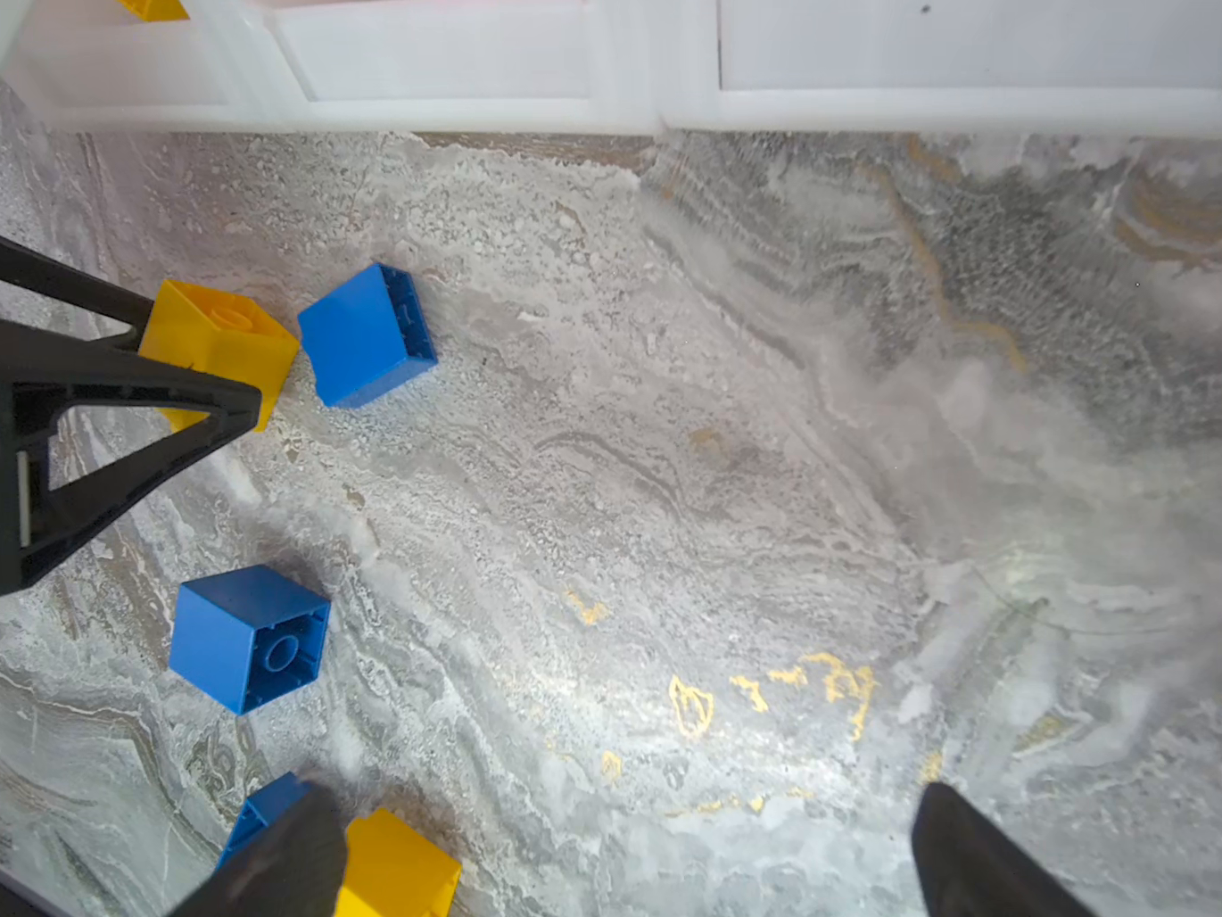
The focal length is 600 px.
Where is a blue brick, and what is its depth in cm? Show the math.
Location: (246, 622)
Edges: (236, 712), (260, 565)
Span in pixels = √((260 - 236)² + (712 - 565)²) = 149 px
Real span ≈ 5.1 cm
Distance from the camera = focal length · real span / span in pixels = 600 · 5.1 / 149 = 20.5 cm
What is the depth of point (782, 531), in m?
0.167
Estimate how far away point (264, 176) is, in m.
0.227
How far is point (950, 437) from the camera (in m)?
0.150
